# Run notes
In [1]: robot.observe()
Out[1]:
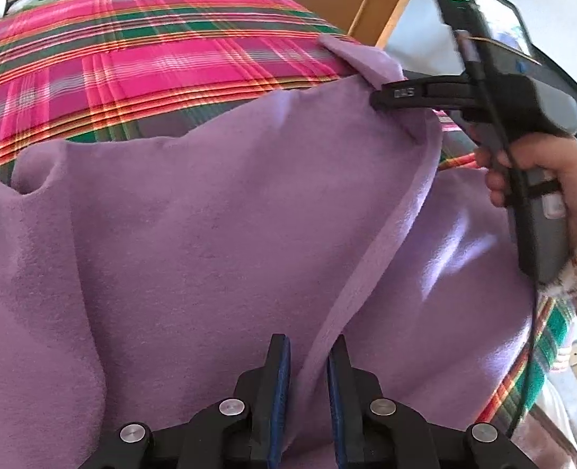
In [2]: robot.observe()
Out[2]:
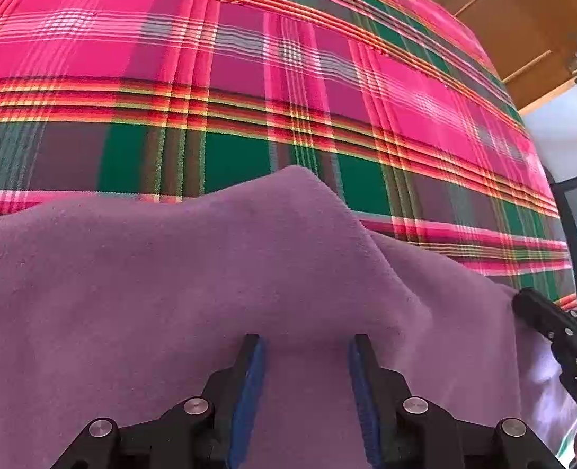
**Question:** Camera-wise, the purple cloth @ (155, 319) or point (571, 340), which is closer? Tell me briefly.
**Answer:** the purple cloth @ (155, 319)

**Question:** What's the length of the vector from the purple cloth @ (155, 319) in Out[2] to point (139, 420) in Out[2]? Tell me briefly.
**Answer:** ~3.8 cm

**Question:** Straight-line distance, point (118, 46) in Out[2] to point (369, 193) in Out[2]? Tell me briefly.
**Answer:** Around 17.3 cm.

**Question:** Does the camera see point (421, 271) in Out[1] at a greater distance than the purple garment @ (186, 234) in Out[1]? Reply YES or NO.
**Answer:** YES

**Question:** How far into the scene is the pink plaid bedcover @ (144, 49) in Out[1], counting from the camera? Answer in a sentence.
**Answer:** That's 26.8 cm.

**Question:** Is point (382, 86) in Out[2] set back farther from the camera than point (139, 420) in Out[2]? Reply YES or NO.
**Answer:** YES

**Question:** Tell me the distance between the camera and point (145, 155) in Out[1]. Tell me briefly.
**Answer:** Maybe 16.0 cm.

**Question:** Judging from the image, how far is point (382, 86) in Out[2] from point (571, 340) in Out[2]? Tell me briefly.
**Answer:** Straight line: 23.4 cm.

